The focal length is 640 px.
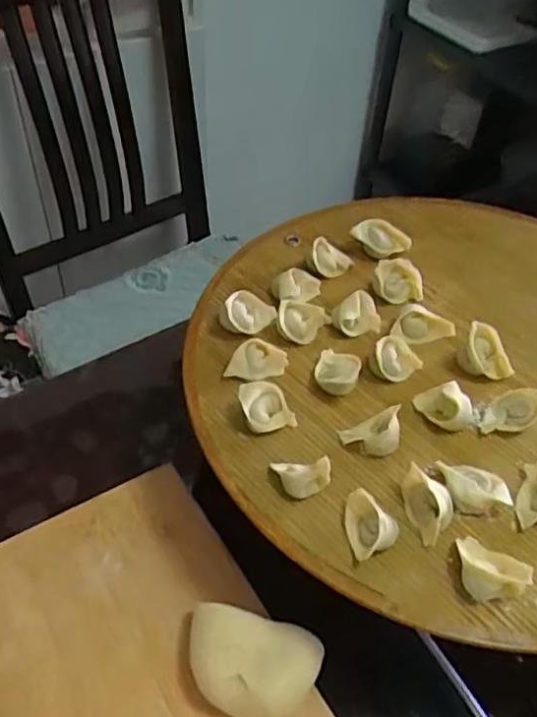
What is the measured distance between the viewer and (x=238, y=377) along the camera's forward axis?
0.511 metres

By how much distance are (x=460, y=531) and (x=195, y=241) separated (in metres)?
1.013

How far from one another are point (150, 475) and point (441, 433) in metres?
0.249

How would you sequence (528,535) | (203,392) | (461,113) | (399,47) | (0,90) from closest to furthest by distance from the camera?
(528,535) < (203,392) < (0,90) < (399,47) < (461,113)

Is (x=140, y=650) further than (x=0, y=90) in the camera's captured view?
No

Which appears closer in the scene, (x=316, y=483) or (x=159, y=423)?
(x=316, y=483)

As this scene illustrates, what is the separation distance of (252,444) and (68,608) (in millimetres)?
192

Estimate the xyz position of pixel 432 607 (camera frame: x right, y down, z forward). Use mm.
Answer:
(101, 154, 401)

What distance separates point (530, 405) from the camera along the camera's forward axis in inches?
19.15

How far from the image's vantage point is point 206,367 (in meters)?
0.515

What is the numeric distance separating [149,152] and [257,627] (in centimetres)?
126.8

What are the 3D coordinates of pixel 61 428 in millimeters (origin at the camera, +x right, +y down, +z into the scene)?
(-203, 68, 628)

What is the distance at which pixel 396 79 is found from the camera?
5.151 feet

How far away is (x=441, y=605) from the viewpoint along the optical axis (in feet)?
1.319

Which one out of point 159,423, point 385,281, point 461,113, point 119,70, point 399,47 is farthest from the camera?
point 461,113

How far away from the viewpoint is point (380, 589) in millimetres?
405

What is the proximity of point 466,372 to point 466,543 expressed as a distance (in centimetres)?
15.5

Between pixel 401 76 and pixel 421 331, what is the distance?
47.70 inches

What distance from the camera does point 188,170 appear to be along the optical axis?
1603mm

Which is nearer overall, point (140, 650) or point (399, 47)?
point (140, 650)

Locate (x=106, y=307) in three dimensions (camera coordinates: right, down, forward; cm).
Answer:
(-30.5, -9.6, 120.9)

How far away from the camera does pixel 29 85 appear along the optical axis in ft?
3.810

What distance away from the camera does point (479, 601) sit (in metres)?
0.403
